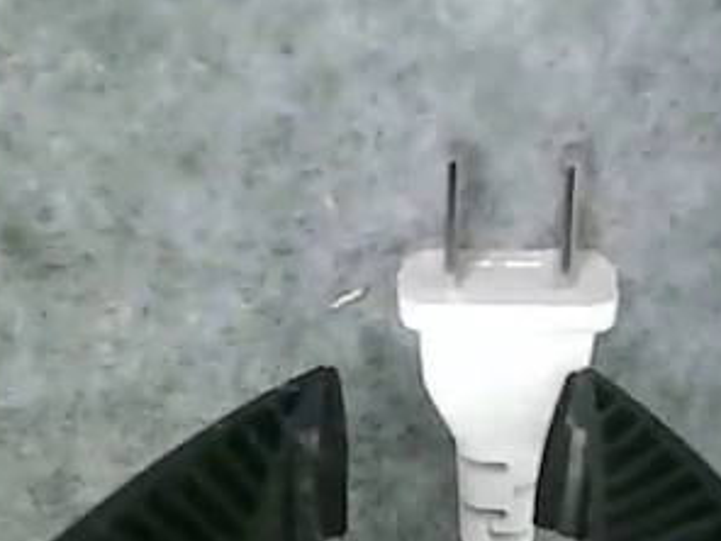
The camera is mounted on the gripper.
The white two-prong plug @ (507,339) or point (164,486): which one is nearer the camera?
point (164,486)
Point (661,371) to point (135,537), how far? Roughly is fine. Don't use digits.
seven centimetres
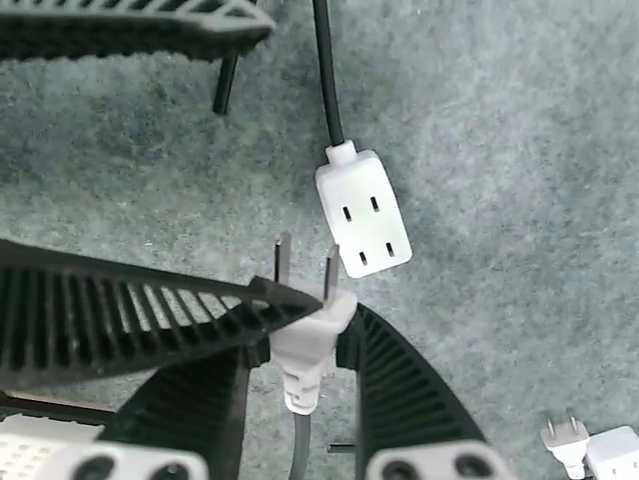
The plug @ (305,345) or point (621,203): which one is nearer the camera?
the plug @ (305,345)
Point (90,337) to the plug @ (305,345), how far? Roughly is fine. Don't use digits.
five centimetres
